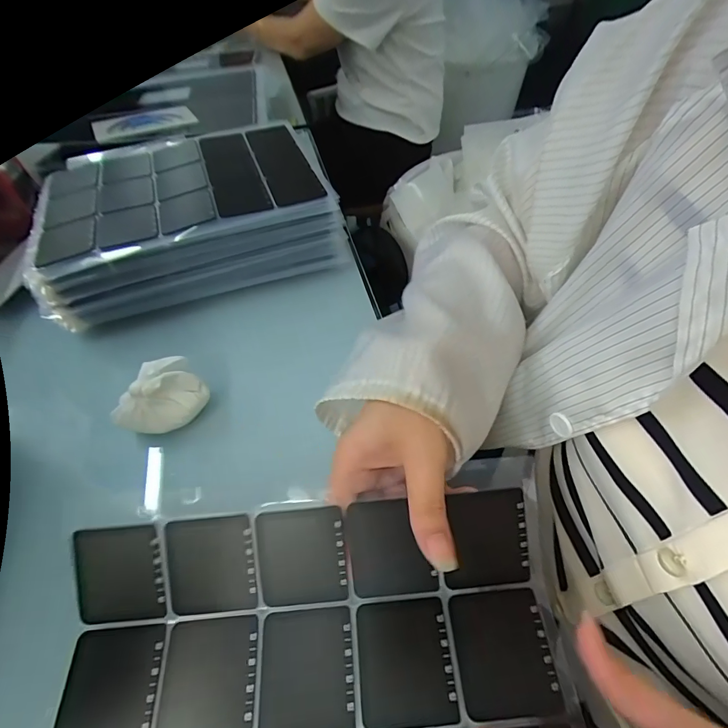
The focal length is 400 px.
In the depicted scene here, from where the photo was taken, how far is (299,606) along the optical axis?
0.24 metres

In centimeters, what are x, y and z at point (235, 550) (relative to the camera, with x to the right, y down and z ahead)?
(-7.5, 10.8, 23.5)

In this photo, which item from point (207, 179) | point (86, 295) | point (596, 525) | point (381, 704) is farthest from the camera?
point (207, 179)

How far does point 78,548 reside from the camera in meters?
0.23

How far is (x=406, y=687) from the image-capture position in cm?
21.2

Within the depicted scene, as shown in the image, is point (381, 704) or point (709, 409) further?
point (381, 704)

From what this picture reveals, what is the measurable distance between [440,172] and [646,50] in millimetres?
844

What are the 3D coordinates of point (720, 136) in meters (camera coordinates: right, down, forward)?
(0.156, -0.099, 0.177)

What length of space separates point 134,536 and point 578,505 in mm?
296

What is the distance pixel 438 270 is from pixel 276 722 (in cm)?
29.7

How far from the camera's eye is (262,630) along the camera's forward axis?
0.23m

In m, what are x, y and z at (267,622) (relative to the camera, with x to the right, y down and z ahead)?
(-0.056, 0.149, 0.233)

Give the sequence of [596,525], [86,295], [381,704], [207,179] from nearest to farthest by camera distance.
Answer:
[381,704] → [596,525] → [86,295] → [207,179]

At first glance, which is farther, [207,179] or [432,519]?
[207,179]

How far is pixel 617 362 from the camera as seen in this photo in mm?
232

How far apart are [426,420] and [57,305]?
348mm

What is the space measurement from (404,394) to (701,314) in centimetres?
13.7

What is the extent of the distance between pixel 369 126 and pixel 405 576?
1110 millimetres

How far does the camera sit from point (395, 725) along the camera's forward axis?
204mm

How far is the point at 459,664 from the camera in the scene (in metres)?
0.22

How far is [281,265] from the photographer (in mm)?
400

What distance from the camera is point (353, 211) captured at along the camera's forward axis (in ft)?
3.59

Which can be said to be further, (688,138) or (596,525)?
(596,525)
